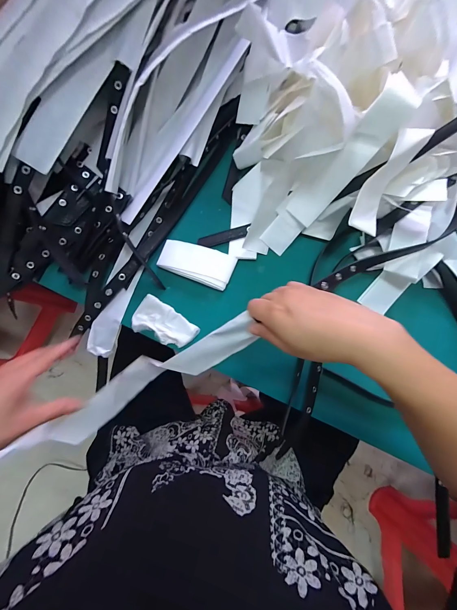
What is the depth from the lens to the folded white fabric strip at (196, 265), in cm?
42.9
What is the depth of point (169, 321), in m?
0.41
